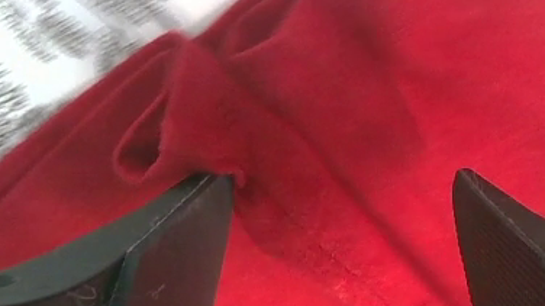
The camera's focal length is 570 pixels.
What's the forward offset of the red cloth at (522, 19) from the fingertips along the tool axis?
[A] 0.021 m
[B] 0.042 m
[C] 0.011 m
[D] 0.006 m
[B] 0.042 m
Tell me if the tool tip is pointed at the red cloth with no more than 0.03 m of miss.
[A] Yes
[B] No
[B] No
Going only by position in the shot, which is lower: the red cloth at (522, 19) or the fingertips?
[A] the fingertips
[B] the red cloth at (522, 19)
[A] the fingertips
